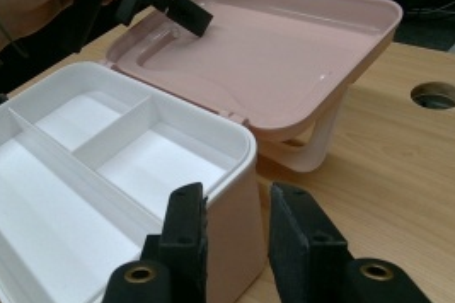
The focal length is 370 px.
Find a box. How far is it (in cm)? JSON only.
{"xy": [58, 188], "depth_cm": 25.9}
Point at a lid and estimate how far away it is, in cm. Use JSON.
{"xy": [273, 51], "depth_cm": 31.6}
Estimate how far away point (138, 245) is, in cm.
21.1
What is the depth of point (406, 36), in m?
1.611
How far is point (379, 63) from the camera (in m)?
0.455
